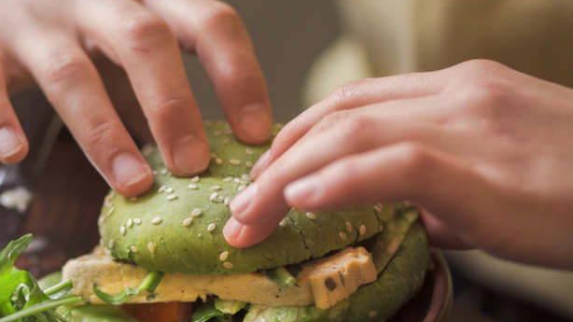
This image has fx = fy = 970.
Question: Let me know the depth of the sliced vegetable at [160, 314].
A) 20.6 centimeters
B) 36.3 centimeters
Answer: B

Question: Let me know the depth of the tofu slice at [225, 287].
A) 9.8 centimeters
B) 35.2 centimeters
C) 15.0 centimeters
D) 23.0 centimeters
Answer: B

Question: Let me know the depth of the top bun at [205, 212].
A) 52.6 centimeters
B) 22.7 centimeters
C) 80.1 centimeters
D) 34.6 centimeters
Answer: D

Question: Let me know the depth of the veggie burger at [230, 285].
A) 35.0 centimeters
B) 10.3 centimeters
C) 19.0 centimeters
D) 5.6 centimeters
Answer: A

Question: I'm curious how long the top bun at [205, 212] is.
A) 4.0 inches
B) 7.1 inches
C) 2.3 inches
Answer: A

